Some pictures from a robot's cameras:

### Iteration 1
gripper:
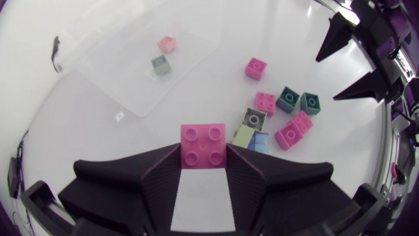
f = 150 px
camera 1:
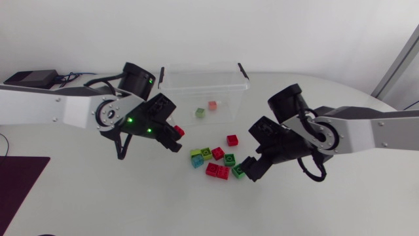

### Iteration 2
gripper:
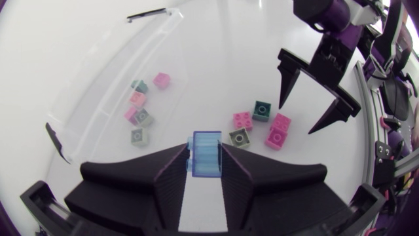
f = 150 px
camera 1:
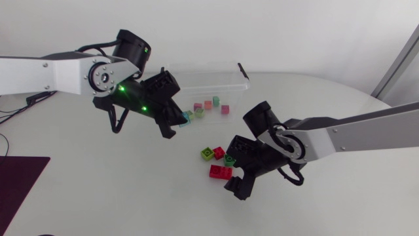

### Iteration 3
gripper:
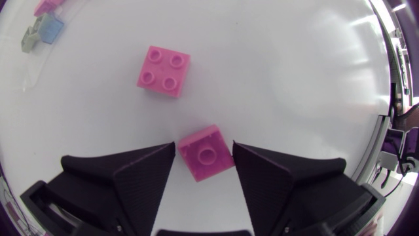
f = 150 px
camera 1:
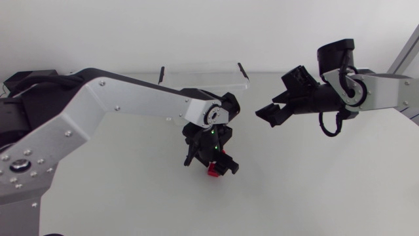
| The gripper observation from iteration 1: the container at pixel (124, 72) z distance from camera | 0.155 m. |
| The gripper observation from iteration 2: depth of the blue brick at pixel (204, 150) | 0.100 m. |
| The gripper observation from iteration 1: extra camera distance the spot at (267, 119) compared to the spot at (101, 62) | 0.104 m. |
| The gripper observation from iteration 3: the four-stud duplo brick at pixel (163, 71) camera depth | 0.099 m. |
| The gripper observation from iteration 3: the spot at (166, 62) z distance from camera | 0.098 m. |
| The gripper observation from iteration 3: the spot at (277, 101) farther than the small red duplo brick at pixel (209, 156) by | 0.021 m. |
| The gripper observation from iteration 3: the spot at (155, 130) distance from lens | 0.117 m. |
